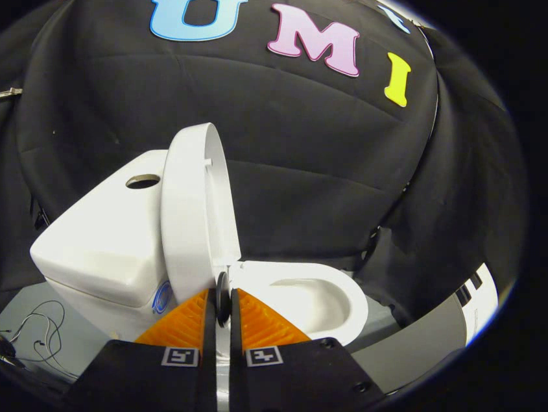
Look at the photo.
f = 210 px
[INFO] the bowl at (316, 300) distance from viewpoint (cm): 62.6
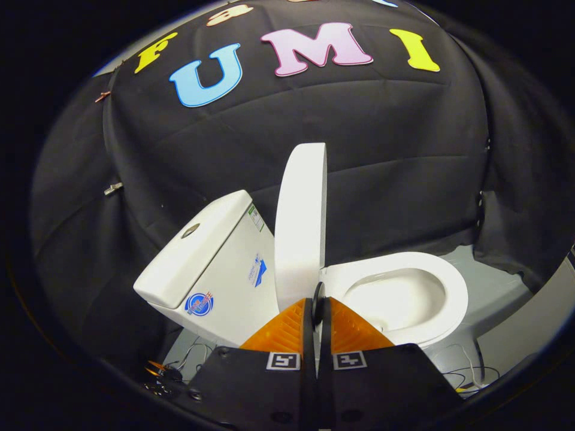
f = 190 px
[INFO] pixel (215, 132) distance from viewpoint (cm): 70.7
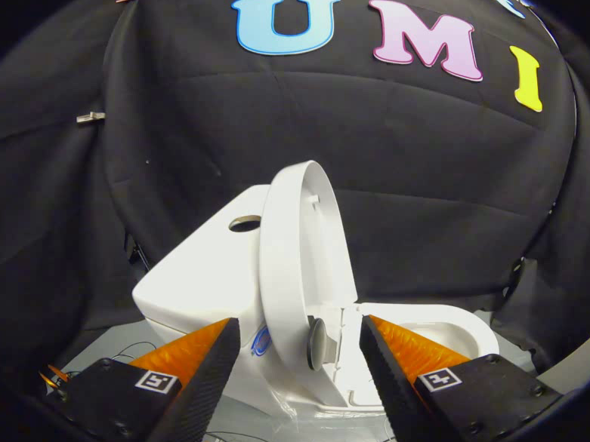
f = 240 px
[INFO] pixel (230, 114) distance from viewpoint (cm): 70.4
